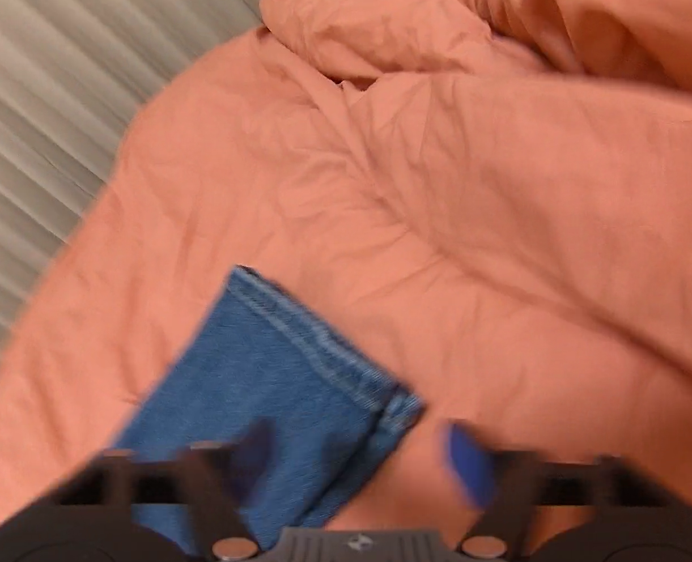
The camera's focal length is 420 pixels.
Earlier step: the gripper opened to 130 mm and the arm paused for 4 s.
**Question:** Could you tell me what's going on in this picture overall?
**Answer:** A gripper with dark jaws and blue tips is held above a rumpled bed covering. Part of a garment or folded piece of fabric lies under it, reaching in from the bottom left. A pale, ridged surface shows in the upper left corner.

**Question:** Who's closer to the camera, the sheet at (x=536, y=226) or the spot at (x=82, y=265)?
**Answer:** sheet at (x=536, y=226)

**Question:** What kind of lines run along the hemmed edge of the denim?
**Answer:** Lighter stitching lines

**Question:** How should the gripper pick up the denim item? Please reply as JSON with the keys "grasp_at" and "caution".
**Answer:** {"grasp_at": "the thick hemmed edge, near the corner with the seam", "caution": "avoid pinching the bedding underneath"}

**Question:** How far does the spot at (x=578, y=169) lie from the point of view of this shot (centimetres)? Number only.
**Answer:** 14.0

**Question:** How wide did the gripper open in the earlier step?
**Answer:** The gripper opened to 130 mm.

